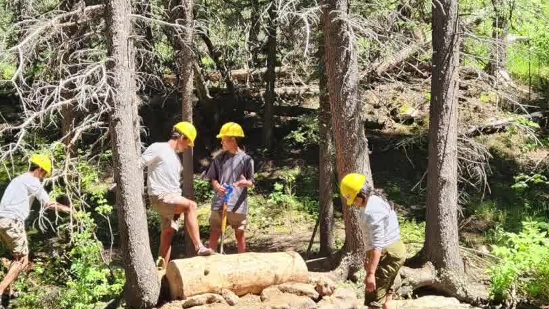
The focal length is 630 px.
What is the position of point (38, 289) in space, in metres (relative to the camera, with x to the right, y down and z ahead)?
(-3.91, 2.24, 10.40)

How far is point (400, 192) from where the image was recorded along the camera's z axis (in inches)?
612

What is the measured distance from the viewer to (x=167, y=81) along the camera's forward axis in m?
17.0

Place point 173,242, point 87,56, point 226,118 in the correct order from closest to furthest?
point 87,56
point 173,242
point 226,118

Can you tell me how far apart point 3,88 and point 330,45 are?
42.3 ft

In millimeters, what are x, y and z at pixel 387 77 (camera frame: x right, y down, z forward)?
(2456, -1681, 13991)

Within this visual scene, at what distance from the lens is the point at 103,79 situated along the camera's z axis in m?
8.41

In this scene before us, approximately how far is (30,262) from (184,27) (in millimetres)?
5414

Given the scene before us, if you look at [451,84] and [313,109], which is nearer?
[451,84]

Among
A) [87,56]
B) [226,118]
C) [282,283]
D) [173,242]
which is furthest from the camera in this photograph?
[226,118]

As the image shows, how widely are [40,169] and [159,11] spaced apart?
3.65m

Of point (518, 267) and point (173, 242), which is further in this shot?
point (173, 242)

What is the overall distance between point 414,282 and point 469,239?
4012mm

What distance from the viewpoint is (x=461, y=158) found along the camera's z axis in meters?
10.4

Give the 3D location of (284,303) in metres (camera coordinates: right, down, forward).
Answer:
(0.12, 1.98, 8.55)

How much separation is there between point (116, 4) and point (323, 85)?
14.9ft

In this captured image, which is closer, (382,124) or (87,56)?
(87,56)

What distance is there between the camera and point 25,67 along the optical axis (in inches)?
424

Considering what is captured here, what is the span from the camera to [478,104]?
1619cm

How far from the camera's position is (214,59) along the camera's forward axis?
1502 centimetres

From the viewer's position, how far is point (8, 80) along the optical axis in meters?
7.86

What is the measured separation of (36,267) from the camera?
36.6ft

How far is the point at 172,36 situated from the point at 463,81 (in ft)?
20.8
